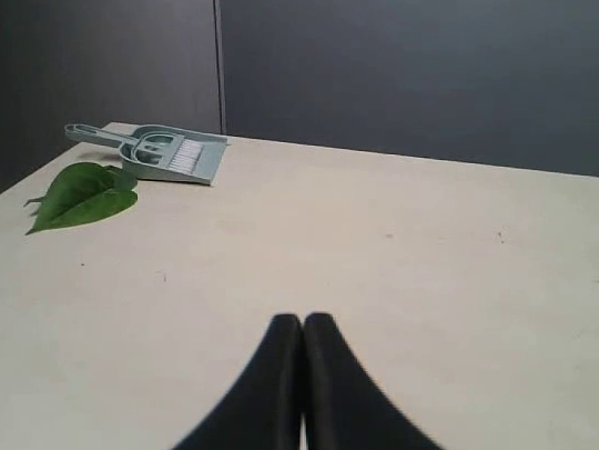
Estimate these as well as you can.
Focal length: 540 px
Could you estimate how far the point at (239,411) is from the camera? Reply in plain English.
The depth of the point at (239,411) is 3.1 inches.
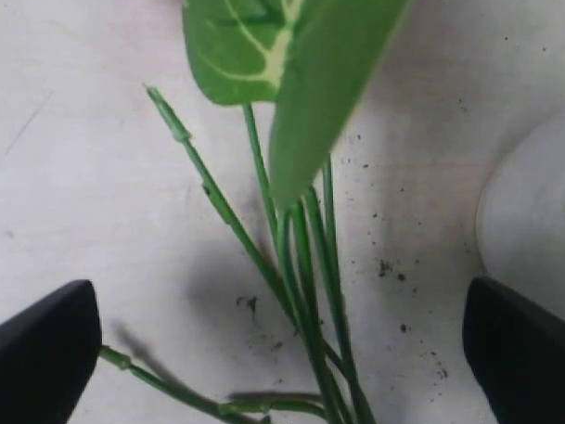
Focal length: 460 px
Could you estimate how far the point at (301,294) is from the camera? Reply in plain English.
The depth of the point at (301,294) is 6.7 inches.
